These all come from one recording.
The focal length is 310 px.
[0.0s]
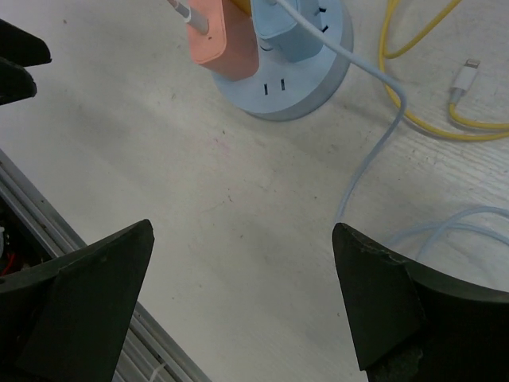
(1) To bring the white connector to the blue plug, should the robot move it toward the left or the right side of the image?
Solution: Left
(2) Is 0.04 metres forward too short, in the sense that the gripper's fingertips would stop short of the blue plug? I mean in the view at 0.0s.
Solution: Yes
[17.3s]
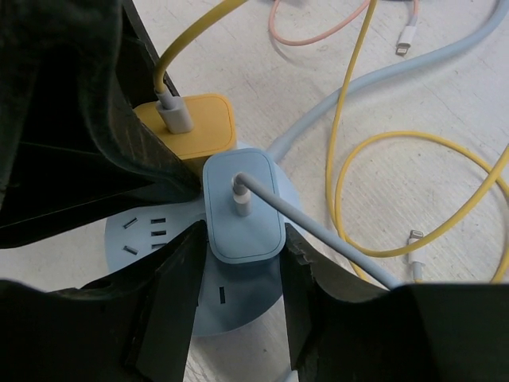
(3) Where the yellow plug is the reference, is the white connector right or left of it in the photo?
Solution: Right
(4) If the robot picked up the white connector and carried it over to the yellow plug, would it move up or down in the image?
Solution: Down
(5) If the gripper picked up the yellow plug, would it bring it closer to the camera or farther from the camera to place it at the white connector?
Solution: Farther
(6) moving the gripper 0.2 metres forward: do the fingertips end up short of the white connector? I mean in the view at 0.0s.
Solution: No
